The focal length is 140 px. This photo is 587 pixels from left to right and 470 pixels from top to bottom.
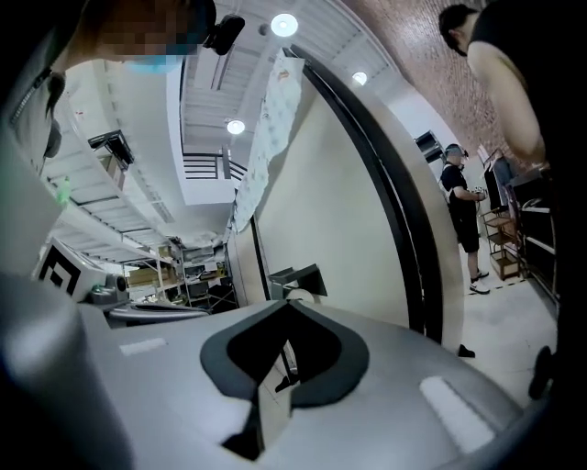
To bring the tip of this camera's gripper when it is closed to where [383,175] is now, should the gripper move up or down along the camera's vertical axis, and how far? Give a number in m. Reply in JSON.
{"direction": "up", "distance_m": 0.140}

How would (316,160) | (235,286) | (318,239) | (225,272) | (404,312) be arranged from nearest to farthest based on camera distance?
(404,312), (316,160), (318,239), (235,286), (225,272)

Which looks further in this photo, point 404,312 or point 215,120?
point 215,120

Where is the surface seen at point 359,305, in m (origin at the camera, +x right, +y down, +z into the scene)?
(0.144, 0.153, 0.251)

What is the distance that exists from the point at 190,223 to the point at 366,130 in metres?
3.94

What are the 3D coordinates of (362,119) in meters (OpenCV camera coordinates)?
(0.132, -0.206, 0.196)

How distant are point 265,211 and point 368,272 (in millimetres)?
627

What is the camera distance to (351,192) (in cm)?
23.5

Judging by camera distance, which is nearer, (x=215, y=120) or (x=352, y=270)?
(x=352, y=270)

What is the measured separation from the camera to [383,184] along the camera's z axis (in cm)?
18.0

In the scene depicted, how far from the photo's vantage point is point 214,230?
360.2 cm

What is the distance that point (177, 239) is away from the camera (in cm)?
242.2

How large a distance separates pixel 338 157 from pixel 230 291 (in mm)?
2723

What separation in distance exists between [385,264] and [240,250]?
1.44m

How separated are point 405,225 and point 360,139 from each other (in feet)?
0.51

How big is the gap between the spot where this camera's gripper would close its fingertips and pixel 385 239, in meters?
0.18

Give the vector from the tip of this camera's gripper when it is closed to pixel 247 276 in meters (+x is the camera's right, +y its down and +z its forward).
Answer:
(-0.444, 0.412, 1.248)

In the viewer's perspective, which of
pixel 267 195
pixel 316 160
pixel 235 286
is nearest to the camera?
pixel 316 160

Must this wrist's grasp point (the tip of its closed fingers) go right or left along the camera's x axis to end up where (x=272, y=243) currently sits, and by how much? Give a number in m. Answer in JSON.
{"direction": "left", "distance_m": 0.089}

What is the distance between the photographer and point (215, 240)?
3226 mm

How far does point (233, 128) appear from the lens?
11.419 ft

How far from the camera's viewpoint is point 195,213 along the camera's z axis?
8.955ft

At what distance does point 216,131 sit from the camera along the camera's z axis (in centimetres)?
372.2

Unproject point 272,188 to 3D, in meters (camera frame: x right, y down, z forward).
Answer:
(-0.080, -0.191, 0.597)

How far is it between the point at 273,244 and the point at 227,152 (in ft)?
12.32

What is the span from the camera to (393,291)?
183 mm

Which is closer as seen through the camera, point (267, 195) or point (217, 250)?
point (267, 195)
